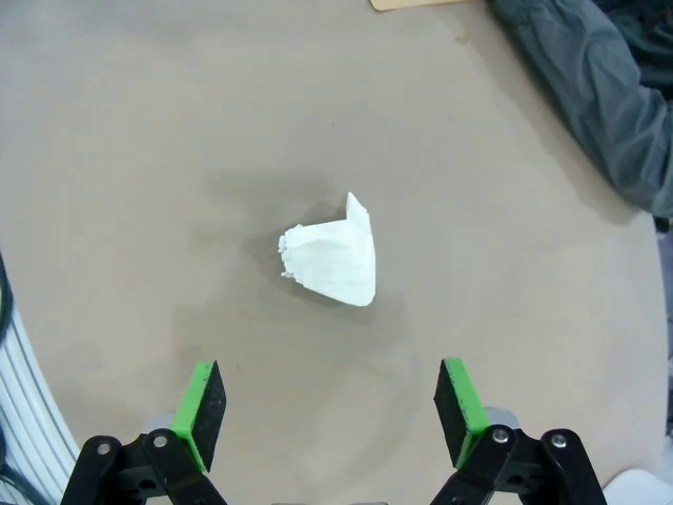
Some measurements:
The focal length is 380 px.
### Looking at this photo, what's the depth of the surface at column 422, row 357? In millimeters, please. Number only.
270

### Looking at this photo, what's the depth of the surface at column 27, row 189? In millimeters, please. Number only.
216

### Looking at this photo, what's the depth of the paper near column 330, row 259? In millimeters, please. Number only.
226

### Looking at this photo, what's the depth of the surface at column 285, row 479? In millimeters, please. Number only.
257

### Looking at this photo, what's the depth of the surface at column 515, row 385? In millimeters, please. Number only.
286

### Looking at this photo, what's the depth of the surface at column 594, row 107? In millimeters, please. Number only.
241

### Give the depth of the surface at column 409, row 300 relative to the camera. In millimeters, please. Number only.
267

